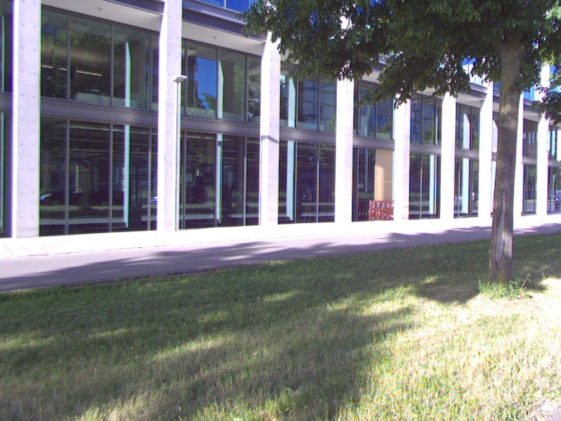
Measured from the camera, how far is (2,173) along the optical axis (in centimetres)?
1381

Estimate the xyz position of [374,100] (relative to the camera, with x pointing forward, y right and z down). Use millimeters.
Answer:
(8063, 1731, -1947)

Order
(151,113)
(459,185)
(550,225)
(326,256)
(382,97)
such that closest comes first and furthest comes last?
(382,97)
(326,256)
(151,113)
(550,225)
(459,185)

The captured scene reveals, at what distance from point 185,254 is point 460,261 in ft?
18.9

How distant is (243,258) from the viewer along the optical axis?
9.53 metres

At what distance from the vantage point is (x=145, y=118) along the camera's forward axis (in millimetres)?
15722

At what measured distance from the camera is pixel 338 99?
18646 millimetres

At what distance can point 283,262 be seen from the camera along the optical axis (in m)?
9.21

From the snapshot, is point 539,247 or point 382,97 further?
point 539,247

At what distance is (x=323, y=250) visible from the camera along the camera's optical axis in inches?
422

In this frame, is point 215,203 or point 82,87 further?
point 82,87

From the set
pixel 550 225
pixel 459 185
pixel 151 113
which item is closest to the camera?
pixel 151 113

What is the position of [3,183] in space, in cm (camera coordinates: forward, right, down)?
(1516, -859, -83)

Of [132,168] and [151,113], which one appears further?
[132,168]

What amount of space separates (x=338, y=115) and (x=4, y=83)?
11.4 m

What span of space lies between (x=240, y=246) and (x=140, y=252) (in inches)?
89.6

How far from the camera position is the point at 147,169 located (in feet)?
52.2

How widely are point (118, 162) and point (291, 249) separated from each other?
7746 millimetres

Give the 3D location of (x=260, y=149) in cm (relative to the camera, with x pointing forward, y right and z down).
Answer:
(1670, -70, -216)

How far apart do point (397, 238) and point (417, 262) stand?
173 inches

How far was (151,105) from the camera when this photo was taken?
52.7ft

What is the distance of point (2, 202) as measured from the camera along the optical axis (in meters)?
13.8

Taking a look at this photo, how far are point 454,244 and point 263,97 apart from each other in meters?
8.58
